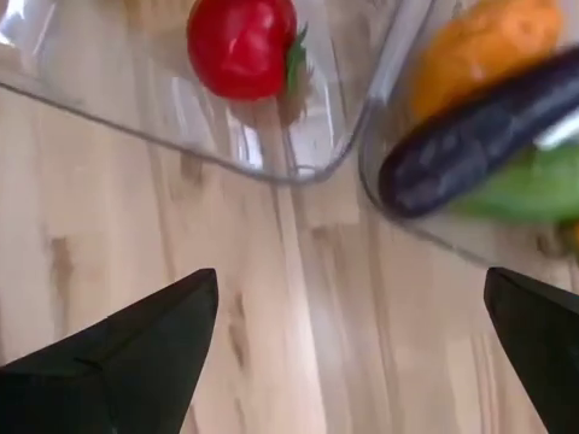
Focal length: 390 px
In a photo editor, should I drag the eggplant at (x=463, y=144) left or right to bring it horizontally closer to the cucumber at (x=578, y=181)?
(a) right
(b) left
a
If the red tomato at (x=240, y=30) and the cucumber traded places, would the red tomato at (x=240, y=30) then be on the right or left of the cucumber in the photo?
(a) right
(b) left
a
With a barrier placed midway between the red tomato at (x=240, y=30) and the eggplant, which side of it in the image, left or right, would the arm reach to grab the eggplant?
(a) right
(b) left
a
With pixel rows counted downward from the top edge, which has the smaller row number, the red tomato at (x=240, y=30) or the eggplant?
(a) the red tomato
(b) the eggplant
a
